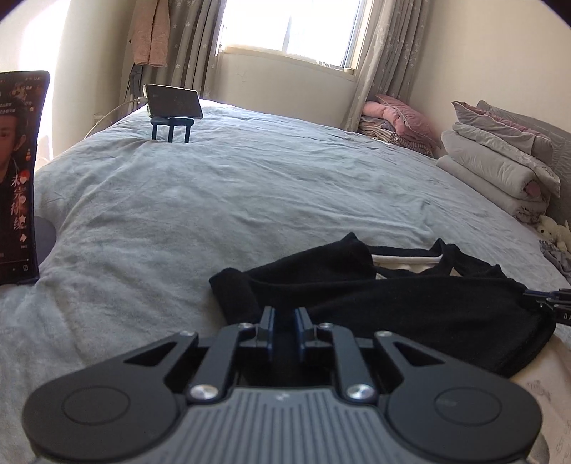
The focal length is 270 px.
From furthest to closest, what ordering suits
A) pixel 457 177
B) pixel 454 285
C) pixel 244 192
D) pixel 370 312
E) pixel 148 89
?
pixel 457 177 > pixel 148 89 > pixel 244 192 > pixel 454 285 > pixel 370 312

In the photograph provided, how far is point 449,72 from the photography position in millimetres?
1670

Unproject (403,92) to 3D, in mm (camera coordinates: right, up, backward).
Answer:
(1250, 1627, -2162)

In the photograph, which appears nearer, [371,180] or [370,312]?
[370,312]

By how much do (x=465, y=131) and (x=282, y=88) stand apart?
62.29 inches

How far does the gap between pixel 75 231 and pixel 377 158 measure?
0.872 meters

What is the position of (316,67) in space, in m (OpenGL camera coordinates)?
(0.315, 1.658, -1.973)

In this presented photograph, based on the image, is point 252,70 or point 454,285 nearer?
point 454,285

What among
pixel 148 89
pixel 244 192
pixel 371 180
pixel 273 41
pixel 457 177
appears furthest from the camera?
pixel 273 41

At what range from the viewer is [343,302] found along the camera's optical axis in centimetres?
16.9

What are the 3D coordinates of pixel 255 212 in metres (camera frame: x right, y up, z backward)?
(-0.027, 0.041, -0.274)

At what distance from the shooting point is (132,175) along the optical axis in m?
0.275

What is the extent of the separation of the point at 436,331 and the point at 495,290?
6.18 inches

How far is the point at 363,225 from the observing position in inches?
12.23

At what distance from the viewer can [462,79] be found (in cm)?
155.0

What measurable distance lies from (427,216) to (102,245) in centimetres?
47.2

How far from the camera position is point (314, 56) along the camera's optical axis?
2031mm

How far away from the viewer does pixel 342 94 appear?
7.008 ft

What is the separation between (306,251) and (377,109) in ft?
7.420

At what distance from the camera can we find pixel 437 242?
30.5 cm

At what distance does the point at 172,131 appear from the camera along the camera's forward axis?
0.461 m

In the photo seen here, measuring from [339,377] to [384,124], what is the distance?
2304mm

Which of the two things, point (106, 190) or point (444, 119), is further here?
point (444, 119)
